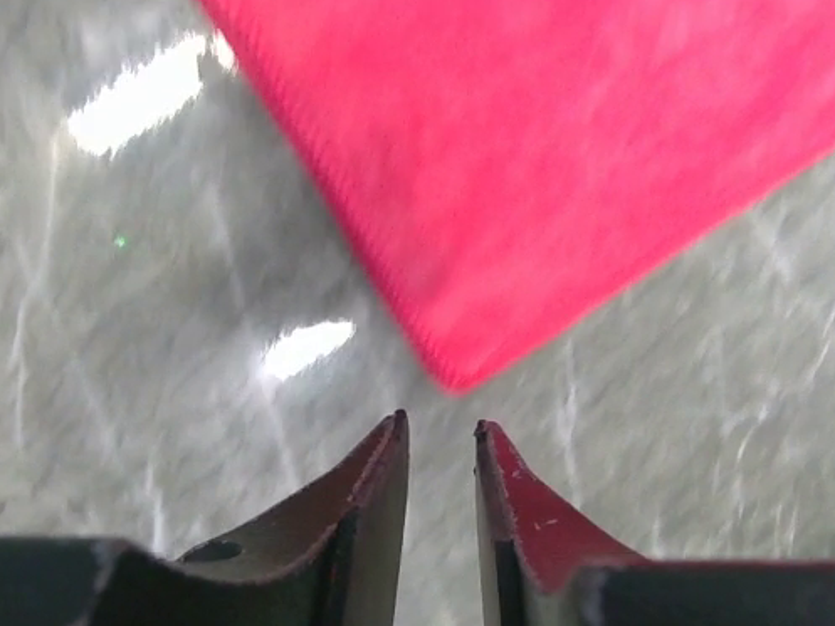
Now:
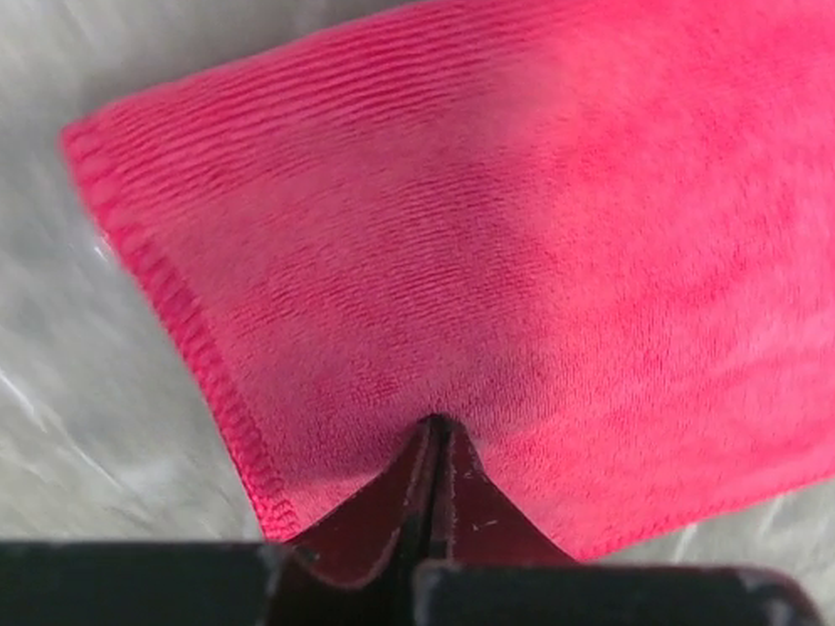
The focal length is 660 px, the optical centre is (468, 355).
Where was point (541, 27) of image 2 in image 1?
out of view
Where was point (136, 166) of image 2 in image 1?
out of view
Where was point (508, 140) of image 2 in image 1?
out of view
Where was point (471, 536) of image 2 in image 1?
on the gripper
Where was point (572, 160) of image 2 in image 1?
out of view
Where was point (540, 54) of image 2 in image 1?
out of view
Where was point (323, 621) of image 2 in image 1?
on the gripper
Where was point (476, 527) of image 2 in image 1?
on the gripper
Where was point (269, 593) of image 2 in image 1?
on the gripper
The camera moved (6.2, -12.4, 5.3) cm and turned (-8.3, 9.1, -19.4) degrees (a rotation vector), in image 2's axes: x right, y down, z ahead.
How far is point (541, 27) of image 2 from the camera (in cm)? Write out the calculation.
Same point in image 1: out of view, so can't triangulate
Depth by eye: about 10.6 cm
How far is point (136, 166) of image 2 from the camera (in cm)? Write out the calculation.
Same point in image 1: out of view, so can't triangulate
Depth by eye: about 10.0 cm
